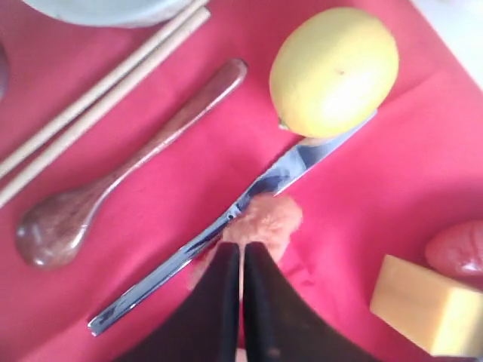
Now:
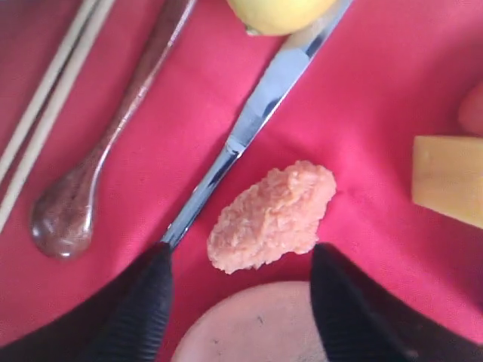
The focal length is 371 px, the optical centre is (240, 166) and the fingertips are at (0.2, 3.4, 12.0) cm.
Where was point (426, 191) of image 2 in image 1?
[383, 304]
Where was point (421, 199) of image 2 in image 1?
[378, 309]
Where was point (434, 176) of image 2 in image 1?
[393, 292]
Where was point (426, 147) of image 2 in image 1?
[393, 265]
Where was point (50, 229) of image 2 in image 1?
[38, 236]
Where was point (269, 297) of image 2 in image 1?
out of view
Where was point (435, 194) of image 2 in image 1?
[391, 310]
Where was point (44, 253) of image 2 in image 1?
[21, 255]
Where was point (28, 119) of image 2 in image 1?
[52, 129]
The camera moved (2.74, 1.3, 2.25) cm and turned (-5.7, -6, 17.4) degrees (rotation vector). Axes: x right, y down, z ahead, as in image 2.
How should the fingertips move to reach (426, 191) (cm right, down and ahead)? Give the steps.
Same point in image 1: (383, 304)
Lens distortion: small
Without the rotation = (383, 304) rotated by (5.7, 6, -17.4) degrees = (456, 214)
Parallax in x = 456 − 426 = 30 px
Pixels from centre = 456 − 240 = 216 px
Depth = (focal length × move right − pixels from centre × move ahead) / parallax = (371 × 2.74 − 216 × 2.25) / 30 = (1016.54 − 486) / 30 = 530.54 / 30 = 17.7 cm
Right of the camera = (x − centre x) × depth / focal length = (426 − 240) × 17.7 / 371 = 8.9 cm
Down from the camera = (y − centre y) × depth / focal length = (191 − 166) × 17.7 / 371 = 1.2 cm
Offset = (right, down, depth) − fingertips = (8.9, 1.2, 17.7) − (0.2, 3.4, 12.0) = (8.7, -2.2, 5.7) cm
Is that point where the fingertips would close? no
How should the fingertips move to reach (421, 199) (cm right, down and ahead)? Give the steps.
Same point in image 1: (378, 309)
Lens distortion: small
Without the rotation = (378, 309) rotated by (5.7, 6, -17.4) degrees = (452, 221)
Parallax in x = 452 − 421 = 31 px
Pixels from centre = 452 − 240 = 212 px
Depth = (focal length × move right − pixels from centre × move ahead) / parallax = (371 × 2.74 − 212 × 2.25) / 31 = (1016.54 − 477) / 31 = 539.54 / 31 = 17.4 cm
Right of the camera = (x − centre x) × depth / focal length = (421 − 240) × 17.4 / 371 = 8.5 cm
Down from the camera = (y − centre y) × depth / focal length = (199 − 166) × 17.4 / 371 = 1.5 cm
Offset = (right, down, depth) − fingertips = (8.5, 1.5, 17.4) − (0.2, 3.4, 12.0) = (8.3, -1.9, 5.4) cm
Is that point where the fingertips would close? no
